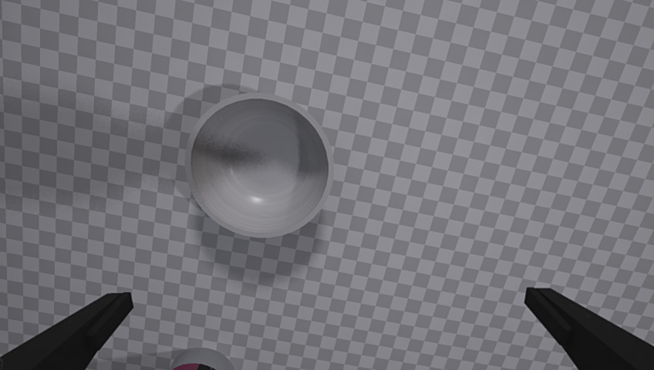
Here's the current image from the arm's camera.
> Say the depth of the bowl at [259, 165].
21.9 centimetres
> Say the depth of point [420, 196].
22.9 centimetres
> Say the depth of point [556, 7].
20.1 centimetres
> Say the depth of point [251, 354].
25.9 centimetres
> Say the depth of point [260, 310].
25.0 centimetres
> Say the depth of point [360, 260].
24.0 centimetres
